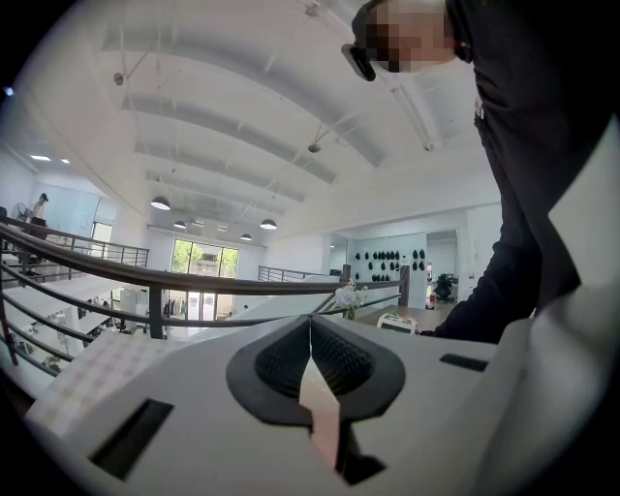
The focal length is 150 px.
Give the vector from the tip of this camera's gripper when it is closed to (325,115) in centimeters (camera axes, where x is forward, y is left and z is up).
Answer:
(195.5, -29.3, 233.8)

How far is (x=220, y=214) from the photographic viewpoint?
6.133 metres

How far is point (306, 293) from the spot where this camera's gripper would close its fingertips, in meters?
0.920

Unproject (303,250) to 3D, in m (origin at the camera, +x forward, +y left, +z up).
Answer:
(5.218, 0.182, -0.161)

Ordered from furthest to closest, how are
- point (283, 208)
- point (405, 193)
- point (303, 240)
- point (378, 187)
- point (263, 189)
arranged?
point (283, 208), point (303, 240), point (263, 189), point (378, 187), point (405, 193)

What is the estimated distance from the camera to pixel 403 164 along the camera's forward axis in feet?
8.387

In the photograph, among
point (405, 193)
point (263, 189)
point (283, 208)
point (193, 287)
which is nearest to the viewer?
point (193, 287)

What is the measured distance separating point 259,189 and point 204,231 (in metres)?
3.195

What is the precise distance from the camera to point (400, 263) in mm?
4070

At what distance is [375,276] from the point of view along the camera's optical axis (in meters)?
4.665

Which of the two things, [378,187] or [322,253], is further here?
[322,253]

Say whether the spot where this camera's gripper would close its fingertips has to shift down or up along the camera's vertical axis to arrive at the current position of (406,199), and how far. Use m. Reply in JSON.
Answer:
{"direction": "up", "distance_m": 0.970}

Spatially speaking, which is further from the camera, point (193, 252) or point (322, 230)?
point (193, 252)

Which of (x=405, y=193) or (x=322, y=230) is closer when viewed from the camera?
(x=405, y=193)

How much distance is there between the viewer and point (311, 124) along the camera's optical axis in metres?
2.361

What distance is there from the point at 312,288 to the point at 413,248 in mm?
4179

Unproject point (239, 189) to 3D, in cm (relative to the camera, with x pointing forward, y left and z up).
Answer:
(462.6, 238.4, 195.9)

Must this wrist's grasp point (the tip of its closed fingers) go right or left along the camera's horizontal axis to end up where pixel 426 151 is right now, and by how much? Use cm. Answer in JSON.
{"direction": "right", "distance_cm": 227.9}

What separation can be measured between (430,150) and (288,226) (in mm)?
5092

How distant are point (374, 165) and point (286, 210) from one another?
405.6cm

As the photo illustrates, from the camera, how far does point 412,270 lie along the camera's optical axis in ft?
12.362

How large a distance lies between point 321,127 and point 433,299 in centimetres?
678.8

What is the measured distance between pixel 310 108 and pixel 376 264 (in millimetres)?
4632

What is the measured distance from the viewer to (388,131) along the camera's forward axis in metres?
2.142

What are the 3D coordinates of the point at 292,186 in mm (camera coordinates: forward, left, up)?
(4629, 551, 1965)

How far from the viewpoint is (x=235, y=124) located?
2361 millimetres

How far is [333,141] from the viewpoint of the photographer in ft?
8.739
